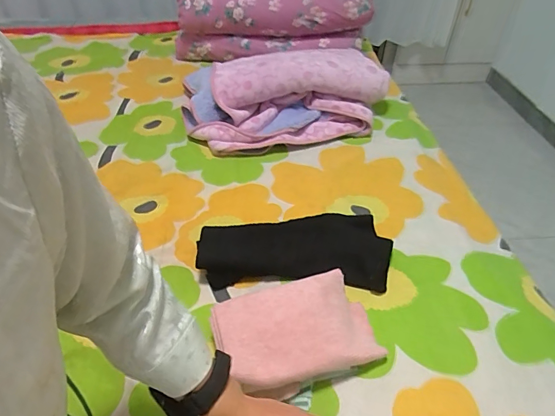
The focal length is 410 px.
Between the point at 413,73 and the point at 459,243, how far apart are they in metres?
1.870

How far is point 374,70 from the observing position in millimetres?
1143

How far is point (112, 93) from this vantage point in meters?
1.276

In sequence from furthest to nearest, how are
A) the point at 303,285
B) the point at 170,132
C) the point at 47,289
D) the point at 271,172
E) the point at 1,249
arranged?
the point at 170,132
the point at 271,172
the point at 303,285
the point at 47,289
the point at 1,249

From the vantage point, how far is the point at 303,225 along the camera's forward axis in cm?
82.6

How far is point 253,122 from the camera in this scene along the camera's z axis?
1.046m

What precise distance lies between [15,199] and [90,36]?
173.9 cm

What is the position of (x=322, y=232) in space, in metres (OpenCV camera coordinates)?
(0.088, 0.048, 0.803)

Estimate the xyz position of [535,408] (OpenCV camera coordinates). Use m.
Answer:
(0.368, 0.286, 0.600)

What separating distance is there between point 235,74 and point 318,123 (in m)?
0.256

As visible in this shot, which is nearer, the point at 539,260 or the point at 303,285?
the point at 303,285

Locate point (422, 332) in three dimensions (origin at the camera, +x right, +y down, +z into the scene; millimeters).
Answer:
(236, 204, 679)

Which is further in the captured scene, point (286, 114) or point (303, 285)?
point (286, 114)

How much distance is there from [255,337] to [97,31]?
5.154ft

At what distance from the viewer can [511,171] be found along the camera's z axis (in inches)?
74.73

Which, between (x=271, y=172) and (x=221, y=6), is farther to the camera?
(x=221, y=6)

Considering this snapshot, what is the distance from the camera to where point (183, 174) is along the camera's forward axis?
984mm

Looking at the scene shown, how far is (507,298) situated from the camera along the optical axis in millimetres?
729

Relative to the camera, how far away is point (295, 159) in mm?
1053

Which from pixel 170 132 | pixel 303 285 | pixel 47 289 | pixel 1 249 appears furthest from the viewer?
pixel 170 132

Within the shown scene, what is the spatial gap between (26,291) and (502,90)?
240.0 cm

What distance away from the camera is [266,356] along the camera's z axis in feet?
1.913

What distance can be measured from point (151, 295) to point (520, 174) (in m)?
1.929
